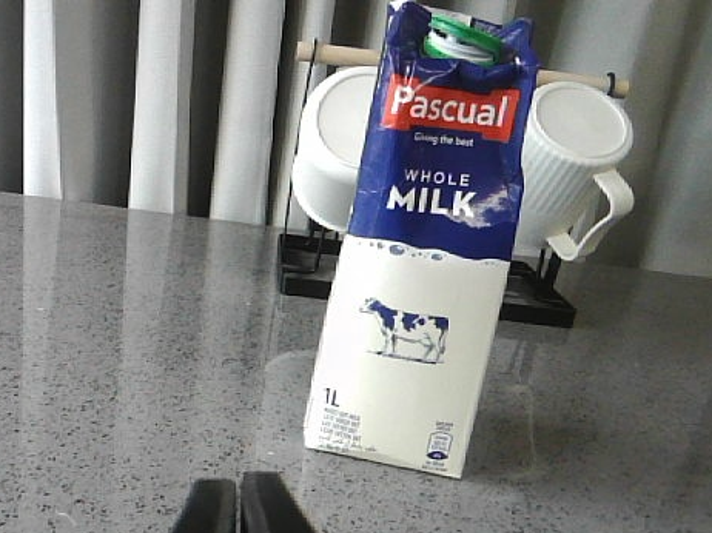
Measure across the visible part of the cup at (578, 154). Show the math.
Real size ≈ 12.0 cm
Endpoints: (571, 260), (584, 84)
Apparent size = sqrt((584 - 571)^2 + (260 - 84)^2) = 176 px
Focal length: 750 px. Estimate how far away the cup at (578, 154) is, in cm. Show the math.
Depth = focal length * real size / apparent size = 750 * 12.0 / 176 = 51.1 cm
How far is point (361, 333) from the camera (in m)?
0.326
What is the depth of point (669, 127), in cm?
72.8
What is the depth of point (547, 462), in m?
0.375
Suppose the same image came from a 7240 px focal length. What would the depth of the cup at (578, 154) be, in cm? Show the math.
Depth = focal length * real size / apparent size = 7240 * 12.0 / 176 = 493.6 cm
